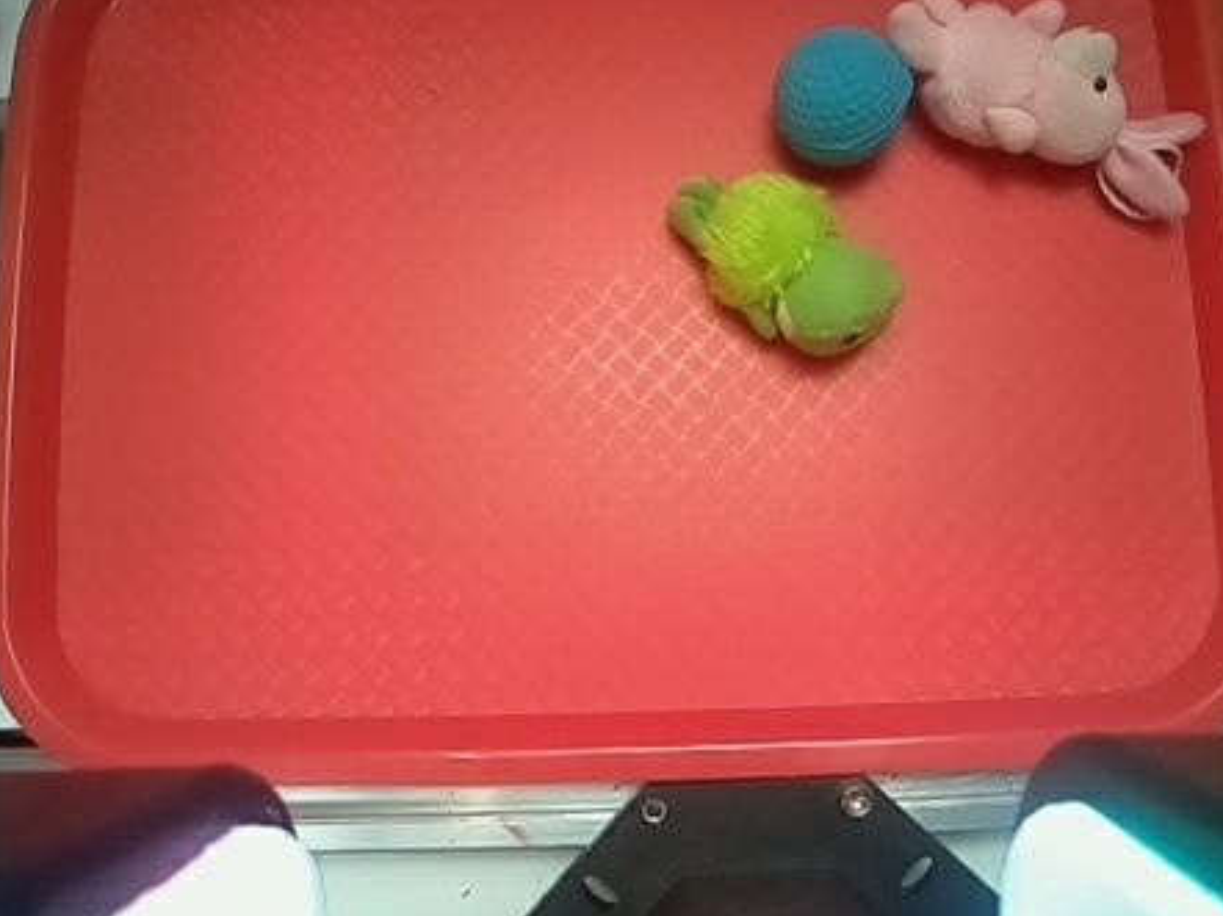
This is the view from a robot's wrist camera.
Operator: i need the depth for the yellow-green crocheted turtle
Answer in a sentence.
Robot: The yellow-green crocheted turtle is at a depth of 26.9 cm.
Operator: Compute the depth of the red tray in camera coordinates. Answer in a sentence.
Robot: Seen from the camera, the red tray lies at a depth of 28.6 cm.
Operator: How wide does the blue ball measure? Tell me briefly.
Robot: The blue ball is roughly 4.1 cm across.
Operator: The yellow-green crocheted turtle located at x=789, y=261 is how far from the red tray located at x=626, y=679? Answer in a sentence.
Robot: The actual distance between the red tray and the yellow-green crocheted turtle is close to 13.6 cm.
Operator: In this picture, how far from the camera is the pink plush toy? Answer in a sentence.
Robot: The camera depth at the pink plush toy is 27.2 cm.
Operator: How much distance separates the camera from the blue ball? Answer in a sentence.
Robot: The distance from the camera to the blue ball is 27.0 cm.
